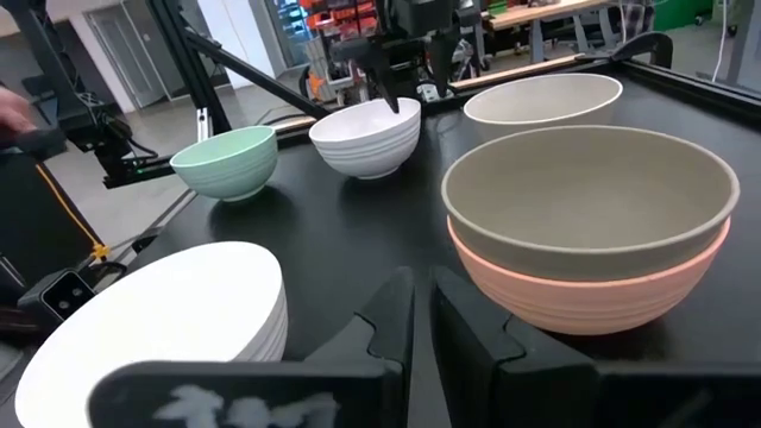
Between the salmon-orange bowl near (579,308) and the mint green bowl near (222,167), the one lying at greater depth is the mint green bowl.
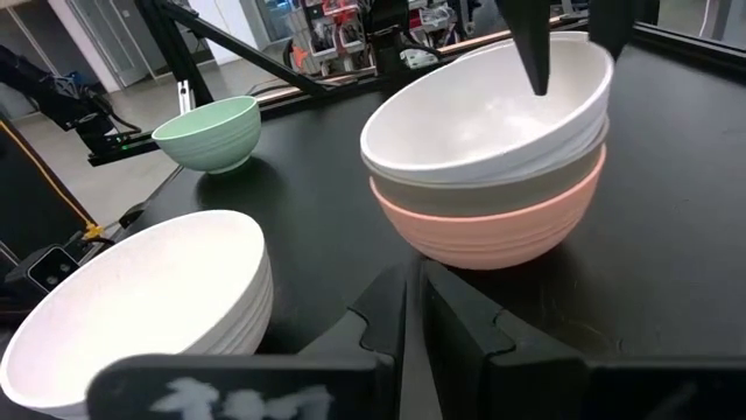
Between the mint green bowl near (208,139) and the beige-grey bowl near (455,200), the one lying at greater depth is the mint green bowl.
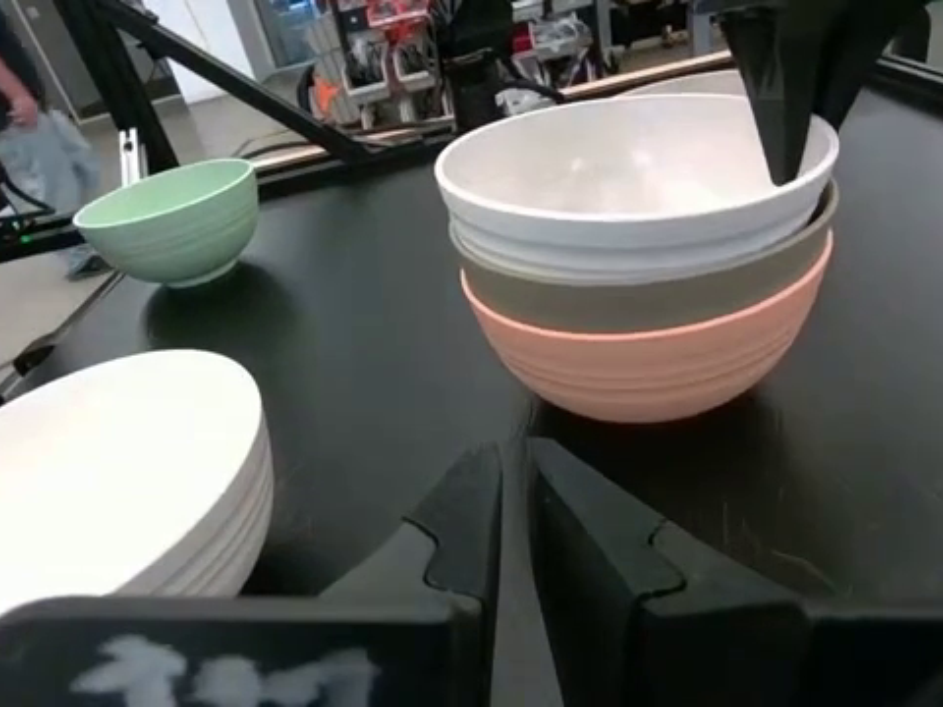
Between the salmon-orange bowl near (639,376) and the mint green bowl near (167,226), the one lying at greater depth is the mint green bowl.
